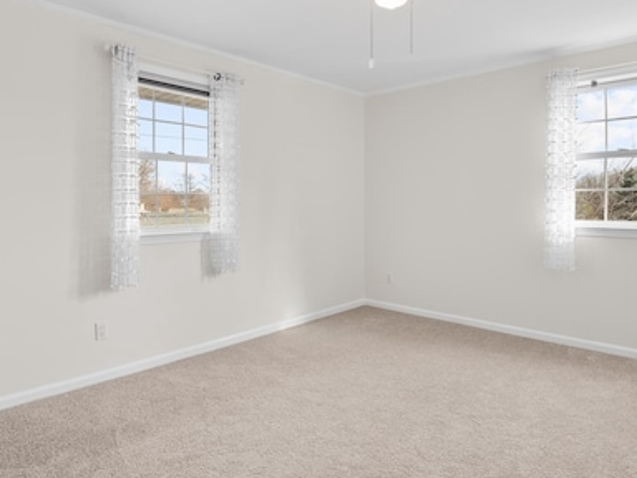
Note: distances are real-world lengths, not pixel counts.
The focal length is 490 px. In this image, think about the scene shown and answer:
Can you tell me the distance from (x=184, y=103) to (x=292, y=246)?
166 centimetres

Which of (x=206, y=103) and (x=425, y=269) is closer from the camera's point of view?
(x=206, y=103)

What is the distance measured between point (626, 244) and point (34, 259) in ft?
13.7

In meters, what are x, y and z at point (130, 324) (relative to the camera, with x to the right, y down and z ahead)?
(-1.34, 0.60, 3.54)

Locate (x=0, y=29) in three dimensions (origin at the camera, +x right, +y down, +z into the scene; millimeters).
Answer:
(-1844, -1223, 2807)

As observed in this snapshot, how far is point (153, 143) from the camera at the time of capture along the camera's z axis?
3.66 meters

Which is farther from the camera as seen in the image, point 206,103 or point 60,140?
point 206,103

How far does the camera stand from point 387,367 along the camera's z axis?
3658mm

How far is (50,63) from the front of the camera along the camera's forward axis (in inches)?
119

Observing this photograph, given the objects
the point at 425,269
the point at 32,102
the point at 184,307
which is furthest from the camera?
the point at 425,269

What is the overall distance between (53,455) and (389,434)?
5.42 feet

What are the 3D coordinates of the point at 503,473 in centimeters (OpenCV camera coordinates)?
(82, 104, 226)

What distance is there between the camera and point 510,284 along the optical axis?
445 centimetres

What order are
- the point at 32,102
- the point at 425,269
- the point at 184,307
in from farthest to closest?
the point at 425,269 > the point at 184,307 > the point at 32,102

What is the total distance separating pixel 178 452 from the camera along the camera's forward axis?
2.46 m

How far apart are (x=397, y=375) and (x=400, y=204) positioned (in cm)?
219

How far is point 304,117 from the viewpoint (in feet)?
15.6

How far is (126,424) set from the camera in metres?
2.77

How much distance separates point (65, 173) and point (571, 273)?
12.8 ft

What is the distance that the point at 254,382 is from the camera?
11.1ft

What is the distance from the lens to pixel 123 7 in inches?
121

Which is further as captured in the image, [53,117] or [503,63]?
[503,63]

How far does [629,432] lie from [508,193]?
2.25 meters
